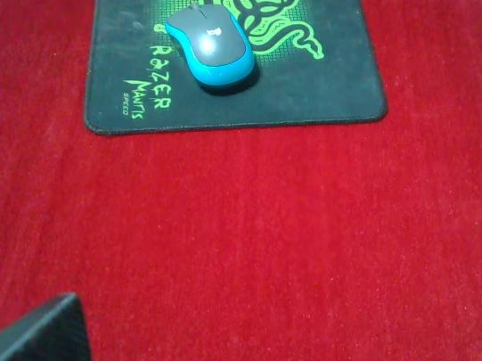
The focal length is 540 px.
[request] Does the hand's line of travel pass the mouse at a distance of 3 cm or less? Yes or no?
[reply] no
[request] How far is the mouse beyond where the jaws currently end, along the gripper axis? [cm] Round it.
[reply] 35
